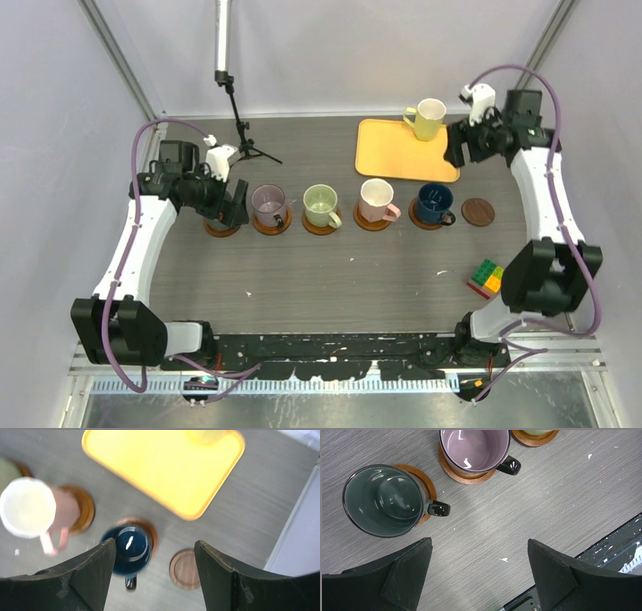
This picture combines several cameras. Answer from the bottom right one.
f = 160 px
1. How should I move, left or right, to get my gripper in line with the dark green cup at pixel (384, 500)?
left
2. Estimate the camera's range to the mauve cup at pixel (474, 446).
0.281 meters
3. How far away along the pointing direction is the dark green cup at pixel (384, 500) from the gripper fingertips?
0.117 meters
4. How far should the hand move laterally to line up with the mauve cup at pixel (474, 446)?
left: 0.009 meters
